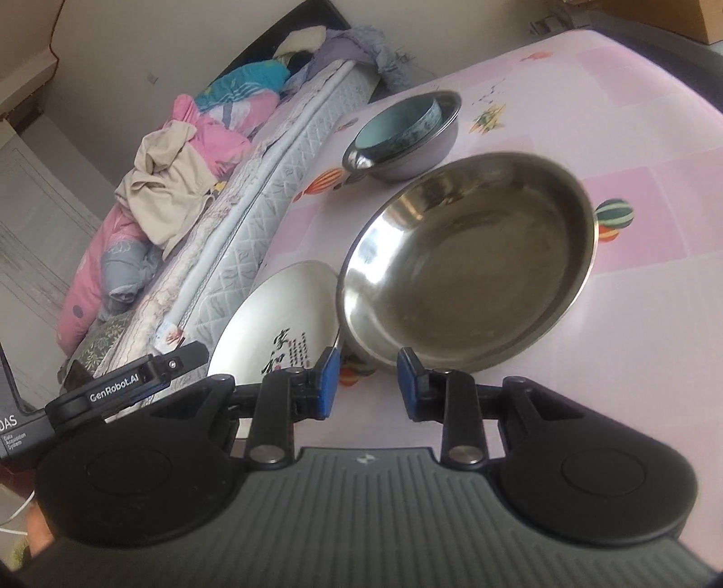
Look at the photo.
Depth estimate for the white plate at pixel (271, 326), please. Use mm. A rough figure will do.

350

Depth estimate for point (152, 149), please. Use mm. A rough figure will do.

877

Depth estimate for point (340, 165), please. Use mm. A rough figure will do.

541

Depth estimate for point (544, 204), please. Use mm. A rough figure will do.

220

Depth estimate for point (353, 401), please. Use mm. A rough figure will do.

242

